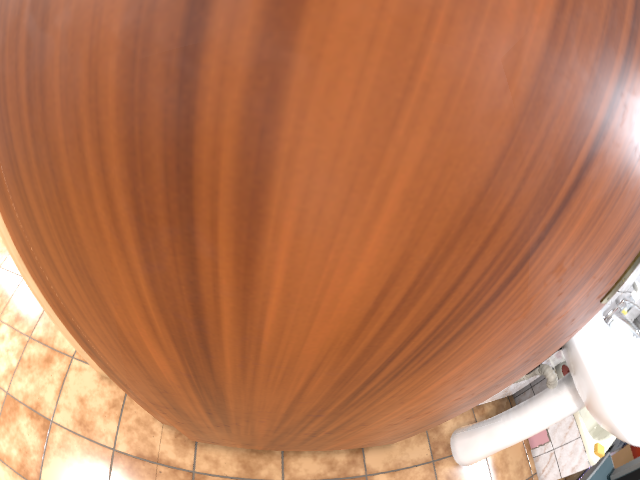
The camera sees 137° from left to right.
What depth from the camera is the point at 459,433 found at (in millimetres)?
884

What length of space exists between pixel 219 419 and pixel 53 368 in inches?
40.79

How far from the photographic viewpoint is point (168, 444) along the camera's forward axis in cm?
66.6

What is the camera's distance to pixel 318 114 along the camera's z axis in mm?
100

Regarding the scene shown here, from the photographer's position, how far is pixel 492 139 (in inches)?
4.24

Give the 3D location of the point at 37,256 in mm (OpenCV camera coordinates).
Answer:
(-239, 14, 134)

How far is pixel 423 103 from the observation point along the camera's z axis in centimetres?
9.8

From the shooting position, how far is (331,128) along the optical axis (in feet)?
0.343

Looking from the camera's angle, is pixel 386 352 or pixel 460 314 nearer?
pixel 460 314

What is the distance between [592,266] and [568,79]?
0.241 metres

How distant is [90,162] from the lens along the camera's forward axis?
99 mm

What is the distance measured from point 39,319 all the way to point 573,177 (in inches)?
69.88

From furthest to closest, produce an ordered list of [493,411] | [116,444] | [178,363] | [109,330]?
[493,411] → [116,444] → [178,363] → [109,330]

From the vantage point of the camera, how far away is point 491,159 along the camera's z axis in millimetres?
115

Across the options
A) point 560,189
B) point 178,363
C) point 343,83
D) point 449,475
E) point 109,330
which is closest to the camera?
point 343,83

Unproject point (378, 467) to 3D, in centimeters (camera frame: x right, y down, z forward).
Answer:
(23.5, 91.3, 78.0)

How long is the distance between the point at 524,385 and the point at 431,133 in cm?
166.9

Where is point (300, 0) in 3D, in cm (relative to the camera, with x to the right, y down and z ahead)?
(-0.7, -8.8, 7.0)

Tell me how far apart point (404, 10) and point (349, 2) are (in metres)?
0.022

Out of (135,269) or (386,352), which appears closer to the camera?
(135,269)

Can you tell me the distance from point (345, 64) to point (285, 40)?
0.082 ft

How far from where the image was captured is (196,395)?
310 millimetres

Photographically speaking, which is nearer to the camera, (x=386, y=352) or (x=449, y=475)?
(x=386, y=352)
